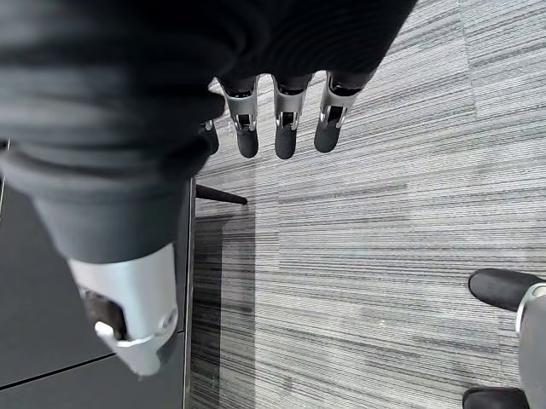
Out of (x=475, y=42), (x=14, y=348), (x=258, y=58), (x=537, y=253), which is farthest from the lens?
(x=475, y=42)

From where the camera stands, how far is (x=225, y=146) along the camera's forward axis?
91.3 cm

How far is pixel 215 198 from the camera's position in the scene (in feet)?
2.40

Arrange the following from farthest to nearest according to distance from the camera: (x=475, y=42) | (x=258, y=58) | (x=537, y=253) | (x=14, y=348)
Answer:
(x=475, y=42) → (x=537, y=253) → (x=14, y=348) → (x=258, y=58)

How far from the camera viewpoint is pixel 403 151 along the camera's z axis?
22.71 inches

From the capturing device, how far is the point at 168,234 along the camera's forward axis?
0.07m

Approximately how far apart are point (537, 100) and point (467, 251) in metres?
0.29

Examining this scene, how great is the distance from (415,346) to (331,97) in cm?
58.2

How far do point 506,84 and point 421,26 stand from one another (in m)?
0.22

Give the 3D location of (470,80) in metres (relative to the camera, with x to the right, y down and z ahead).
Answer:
(0.409, -0.265, 0.517)

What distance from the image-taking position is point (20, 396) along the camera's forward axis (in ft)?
1.18

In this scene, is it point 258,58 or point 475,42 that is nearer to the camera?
point 258,58

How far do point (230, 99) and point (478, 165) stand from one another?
0.56m

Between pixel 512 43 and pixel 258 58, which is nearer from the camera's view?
pixel 258 58

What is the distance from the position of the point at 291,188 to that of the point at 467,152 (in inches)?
15.18

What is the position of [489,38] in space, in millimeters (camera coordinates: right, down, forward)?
(439, -341, 504)

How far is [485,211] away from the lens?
0.49 m

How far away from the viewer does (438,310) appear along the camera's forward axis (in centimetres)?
51.8

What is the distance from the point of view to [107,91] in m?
0.05

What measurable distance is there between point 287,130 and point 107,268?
14.3 cm

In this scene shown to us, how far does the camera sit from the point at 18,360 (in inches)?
14.22

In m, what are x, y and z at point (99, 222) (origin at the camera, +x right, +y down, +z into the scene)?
(-0.035, 0.001, 0.060)

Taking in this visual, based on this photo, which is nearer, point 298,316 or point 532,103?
point 532,103
